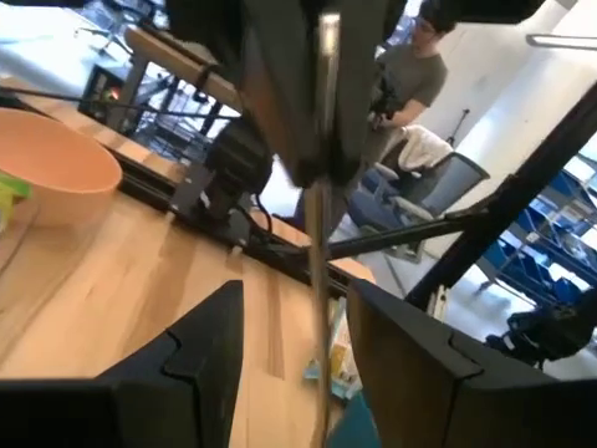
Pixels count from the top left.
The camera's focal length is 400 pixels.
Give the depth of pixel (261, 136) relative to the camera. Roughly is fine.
Pixel (261, 136) sits about 0.52 m away.
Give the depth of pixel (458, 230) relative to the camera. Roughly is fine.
Pixel (458, 230) sits about 0.60 m away.
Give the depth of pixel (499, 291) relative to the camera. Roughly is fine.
Pixel (499, 291) sits about 4.33 m away.
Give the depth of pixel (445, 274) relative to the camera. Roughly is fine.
Pixel (445, 274) sits about 0.64 m away.
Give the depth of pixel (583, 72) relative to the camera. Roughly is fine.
Pixel (583, 72) sits about 3.74 m away.
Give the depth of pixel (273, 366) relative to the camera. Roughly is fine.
Pixel (273, 366) sits about 0.43 m away.
